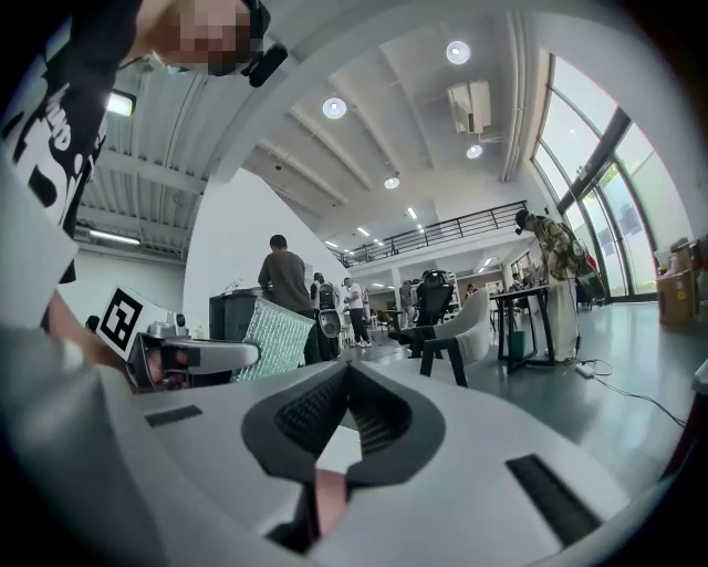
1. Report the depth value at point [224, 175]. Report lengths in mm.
1435 millimeters
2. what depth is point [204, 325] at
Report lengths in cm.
120.4 centimeters
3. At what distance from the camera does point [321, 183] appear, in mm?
5505 millimeters
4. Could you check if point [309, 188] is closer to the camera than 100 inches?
Nope
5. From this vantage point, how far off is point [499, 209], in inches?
156.2 inches
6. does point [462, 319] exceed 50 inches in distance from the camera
Nope
